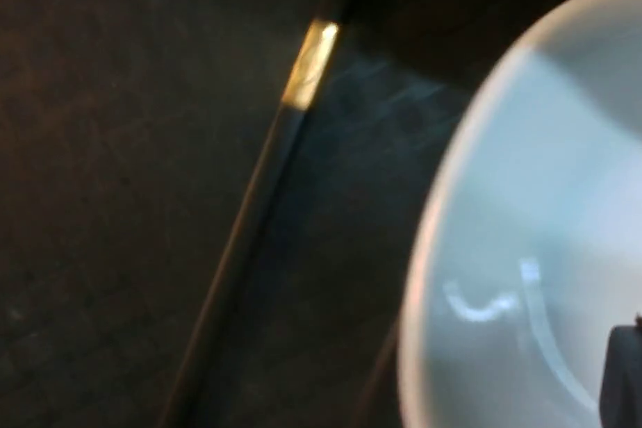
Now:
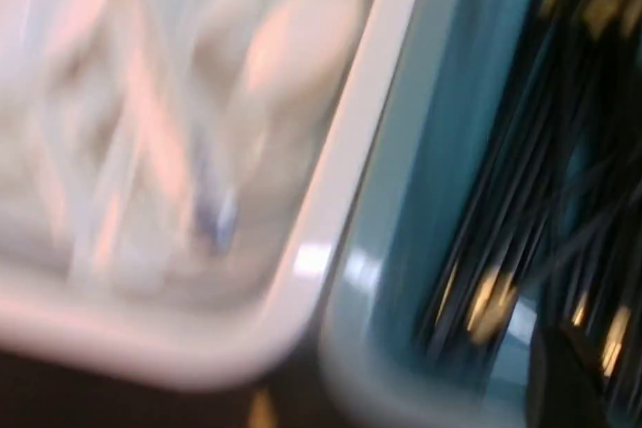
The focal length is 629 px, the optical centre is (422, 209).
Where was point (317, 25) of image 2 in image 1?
out of view
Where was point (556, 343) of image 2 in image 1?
on the gripper
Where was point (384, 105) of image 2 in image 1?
out of view
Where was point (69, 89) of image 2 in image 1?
out of view
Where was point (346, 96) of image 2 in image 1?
out of view
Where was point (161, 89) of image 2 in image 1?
out of view
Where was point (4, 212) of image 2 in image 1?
out of view
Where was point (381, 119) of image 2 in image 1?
out of view
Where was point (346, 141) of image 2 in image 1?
out of view
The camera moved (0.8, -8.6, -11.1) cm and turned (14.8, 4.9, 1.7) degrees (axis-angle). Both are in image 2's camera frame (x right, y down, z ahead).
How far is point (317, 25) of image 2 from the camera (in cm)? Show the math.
In image 1: out of view, so can't triangulate
Depth by eye: about 23.3 cm
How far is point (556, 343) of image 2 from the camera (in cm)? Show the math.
In image 1: it moves with the camera, so can't triangulate
Depth by eye: about 10.4 cm
